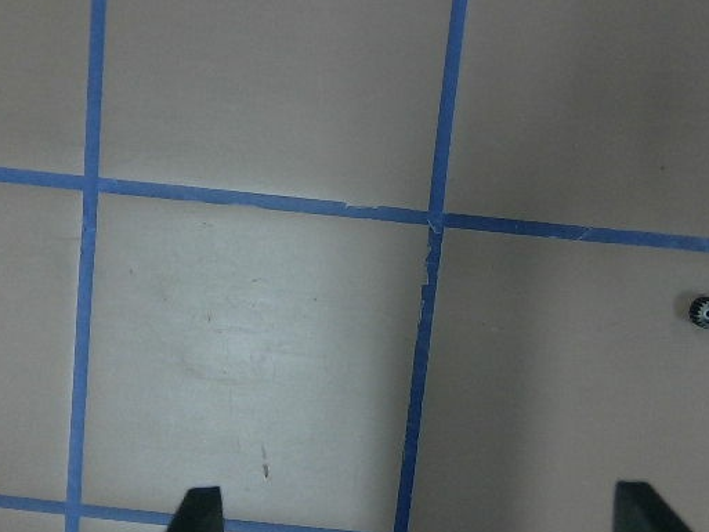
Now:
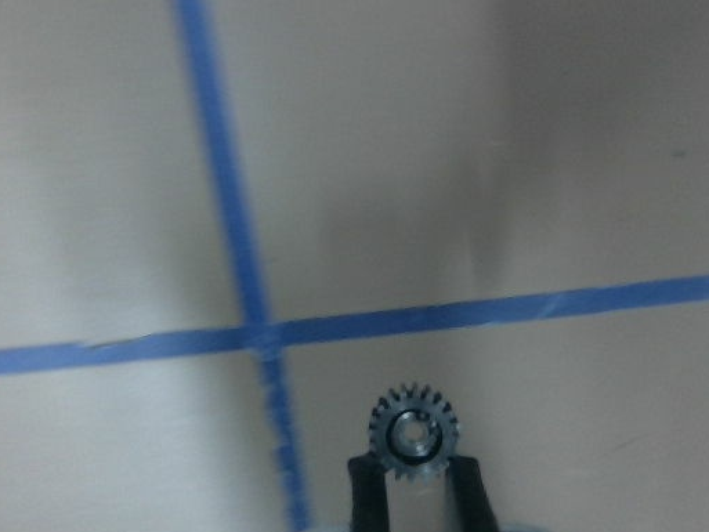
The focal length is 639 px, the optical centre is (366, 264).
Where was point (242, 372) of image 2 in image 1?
[421, 237]
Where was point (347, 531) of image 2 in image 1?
on the gripper
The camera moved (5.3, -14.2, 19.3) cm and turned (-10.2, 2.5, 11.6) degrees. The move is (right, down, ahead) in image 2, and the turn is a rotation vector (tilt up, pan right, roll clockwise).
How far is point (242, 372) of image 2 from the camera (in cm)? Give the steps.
Match in image 1: (421, 237)
Lens distortion: small
With the camera's turn undone = (421, 237) rotated by (10.2, -2.5, -11.6) degrees = (376, 114)
Disparity in y = 114 - 372 = -258 px
Pixels from centre = 114 - 264 = -150 px
Depth = (focal length * move down - pixels from centre * move ahead) / disparity = (639 * (-14.2) - (-150) * 19.3) / (-258) = (-9073.8 - (-2895)) / (-258) = -6178.8 / (-258) = 23.9 cm
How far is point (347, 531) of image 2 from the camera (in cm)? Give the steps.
Match in image 1: it moves with the camera, so can't triangulate
Depth ~ 12.5 cm
